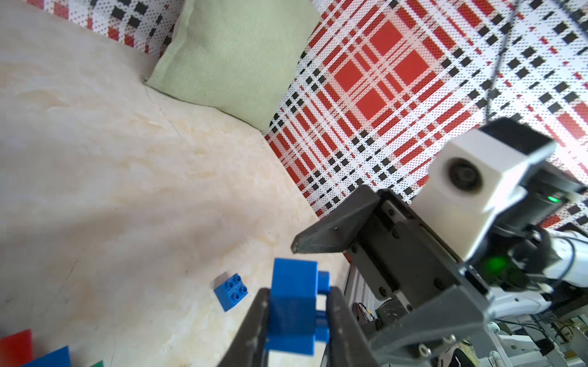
nearer the camera? point x=379, y=141 or point x=62, y=52
Point x=62, y=52 is closer.
Range to point x=392, y=198? Give it in centimetres.
17.4 centimeters from the camera.
What's the 3D distance point x=62, y=52 to point x=119, y=226? Give it in centimetres.
Just about 28.3 centimeters.
Is point x=119, y=226 nearer to the camera than point x=256, y=219, or the other way round?
The nearer one is point x=119, y=226.
Is point x=535, y=51 nearer the camera than point x=99, y=149, or is it the reverse?
Point x=99, y=149 is the nearer one.
Estimate, in the real 3D scene, the distance from point x=379, y=141 to point x=392, y=198. Give it in centimetres.
Approximately 54.7 centimeters.
How far apart are point x=99, y=149 and point x=535, y=51 in real space, point to point? Give it in centimetres.
About 93.3 centimeters, straight-line.
